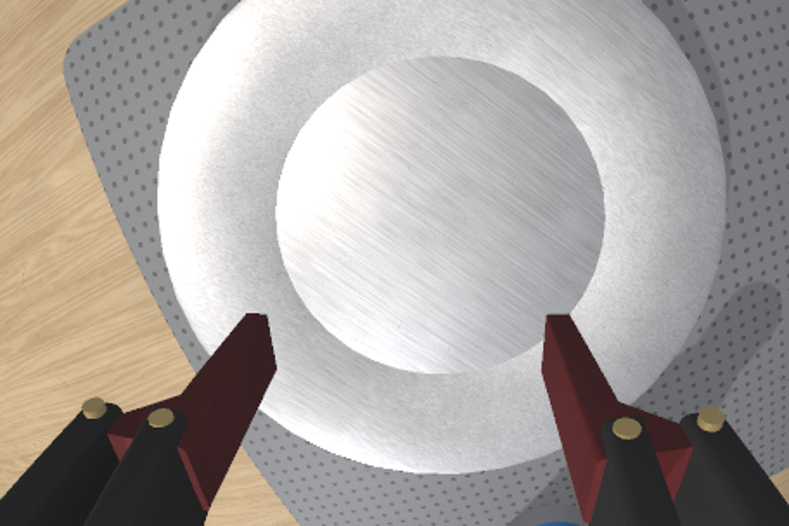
left or right to line up w/ the spot at (770, 220)? -> right
So is the spot at (765, 57) left of the fingers, or right of them? -> right
From fingertips to the plate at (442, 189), what's the distance? -> 10 centimetres
Is the spot at (765, 57) beyond where the jaws end up after a 6 centimetres advance along their pointing direction? -> yes
